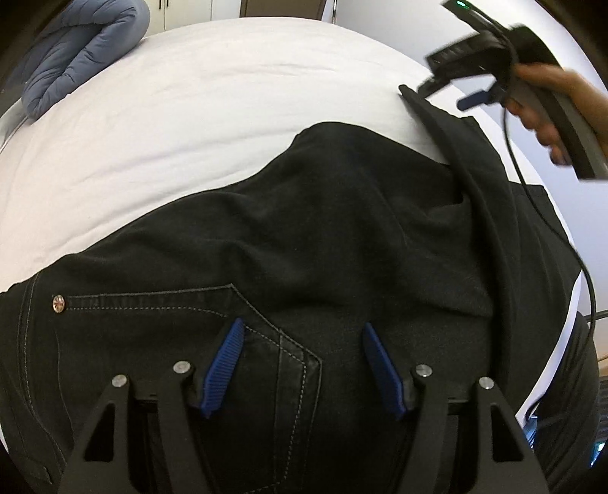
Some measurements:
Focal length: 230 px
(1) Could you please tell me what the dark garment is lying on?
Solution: The dark garment is lying on a bed with a white sheet.
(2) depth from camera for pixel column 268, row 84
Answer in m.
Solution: 0.210 metres.
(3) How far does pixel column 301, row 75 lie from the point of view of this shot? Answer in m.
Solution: 0.235 metres.
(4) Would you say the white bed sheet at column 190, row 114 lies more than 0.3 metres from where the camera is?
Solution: No.
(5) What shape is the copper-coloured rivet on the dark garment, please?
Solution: The copper-coloured rivet is round.
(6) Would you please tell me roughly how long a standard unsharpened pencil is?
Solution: A standard unsharpened pencil is about 19 centimetres long.
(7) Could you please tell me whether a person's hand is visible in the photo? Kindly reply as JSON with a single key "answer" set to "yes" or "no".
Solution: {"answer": "yes"}
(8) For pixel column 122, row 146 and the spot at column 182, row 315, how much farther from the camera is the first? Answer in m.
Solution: 0.048 metres.
